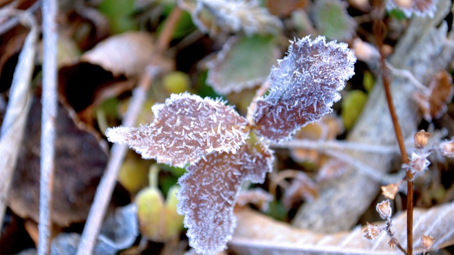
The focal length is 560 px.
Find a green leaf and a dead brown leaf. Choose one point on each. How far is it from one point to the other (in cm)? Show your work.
Green leaf: pixel (242, 63), depth ≈ 14.3 cm
Dead brown leaf: pixel (68, 172), depth ≈ 12.9 cm
Difference across the image ≈ 4.8 cm
Depth difference = 14.3 − 12.9 = 1.4 cm
Straight-line distance = √(difference across the image² + depth difference²) = √(4.8² + 1.4²) = 5.0 cm
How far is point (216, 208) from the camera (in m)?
0.099
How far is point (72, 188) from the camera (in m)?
0.128
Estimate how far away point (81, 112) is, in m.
0.140
